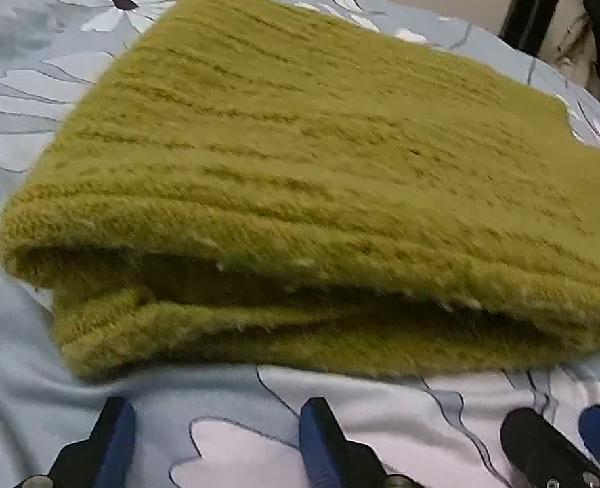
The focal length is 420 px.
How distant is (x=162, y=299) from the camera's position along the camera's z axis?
0.101m

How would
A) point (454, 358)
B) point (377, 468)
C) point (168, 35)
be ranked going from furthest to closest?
point (168, 35) > point (454, 358) > point (377, 468)

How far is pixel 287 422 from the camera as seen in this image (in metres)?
0.108

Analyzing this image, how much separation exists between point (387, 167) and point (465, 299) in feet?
0.174

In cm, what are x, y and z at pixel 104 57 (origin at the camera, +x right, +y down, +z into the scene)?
(-12.7, -13.5, 24.6)

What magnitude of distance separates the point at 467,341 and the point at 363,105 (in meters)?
0.099

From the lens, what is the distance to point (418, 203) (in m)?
0.114

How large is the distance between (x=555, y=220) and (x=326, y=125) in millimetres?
99

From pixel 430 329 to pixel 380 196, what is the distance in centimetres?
4.7

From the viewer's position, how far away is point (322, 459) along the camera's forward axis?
0.294ft

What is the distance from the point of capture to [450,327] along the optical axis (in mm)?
130

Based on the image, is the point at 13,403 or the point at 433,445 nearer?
the point at 13,403

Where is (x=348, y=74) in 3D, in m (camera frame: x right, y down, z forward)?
(0.026, -0.081, 0.188)

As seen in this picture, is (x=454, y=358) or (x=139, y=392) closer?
(x=139, y=392)

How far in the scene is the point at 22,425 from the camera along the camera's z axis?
8.6 centimetres

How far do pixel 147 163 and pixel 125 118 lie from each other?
0.110 ft

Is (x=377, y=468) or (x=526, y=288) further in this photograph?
(x=526, y=288)

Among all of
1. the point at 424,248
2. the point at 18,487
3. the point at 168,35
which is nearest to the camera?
the point at 18,487

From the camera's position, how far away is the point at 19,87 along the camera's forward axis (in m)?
0.203

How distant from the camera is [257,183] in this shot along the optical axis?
10.0cm

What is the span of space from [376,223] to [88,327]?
7.8 cm

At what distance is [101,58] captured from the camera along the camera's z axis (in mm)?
244

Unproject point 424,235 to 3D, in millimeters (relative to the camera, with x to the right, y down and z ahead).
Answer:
(33, -3, 106)
